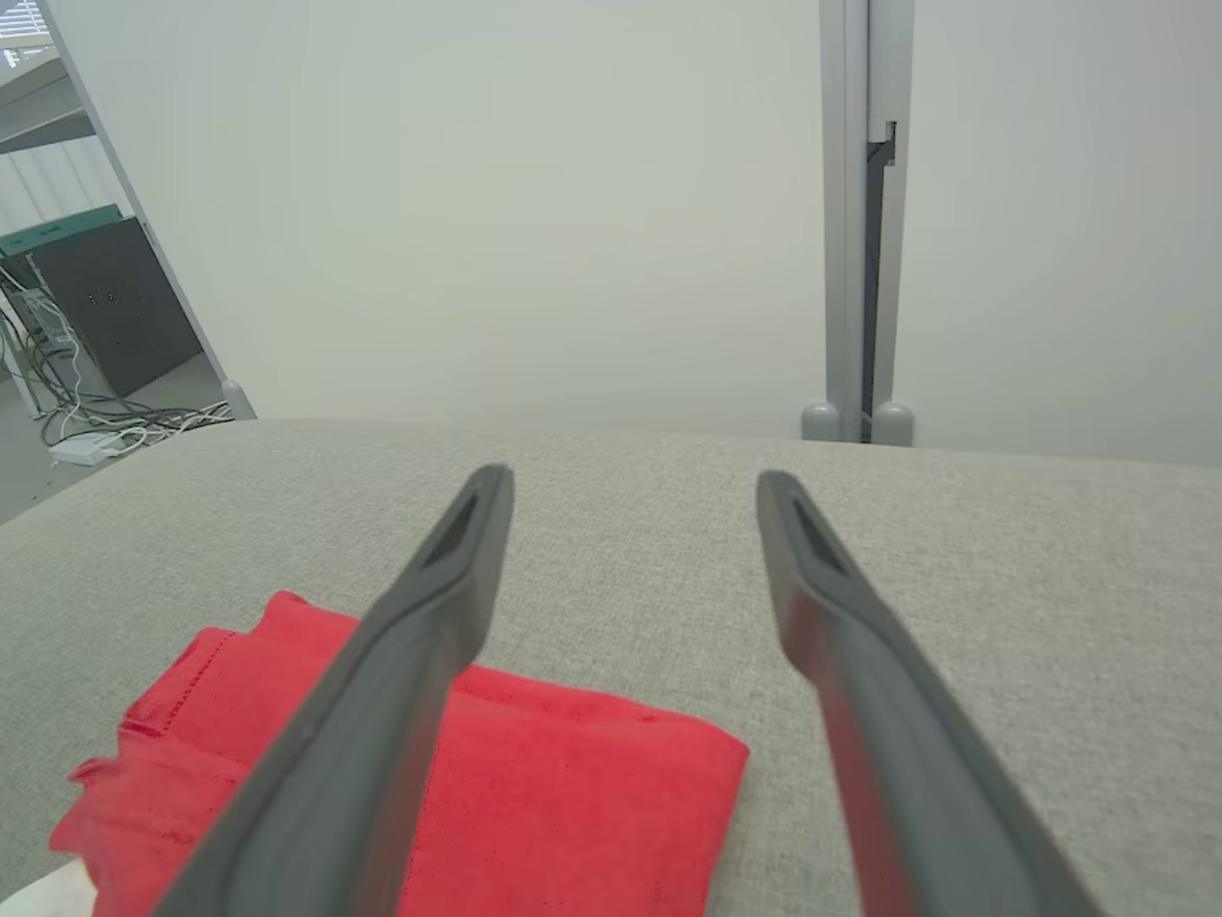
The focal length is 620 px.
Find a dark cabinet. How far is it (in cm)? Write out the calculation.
Position in the image: (115, 305)
Endpoints: (63, 237), (138, 387)
Size in the image = √((138 − 63)² + (387 − 237)²) = 168 px
Physical size ≈ 46.0 cm
Distance from the camera = focal length × physical size ÷ size in the image = 620 × 46.0 ÷ 168 = 169.8 cm
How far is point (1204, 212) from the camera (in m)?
0.458
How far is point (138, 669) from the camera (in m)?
0.273
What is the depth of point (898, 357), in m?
0.611
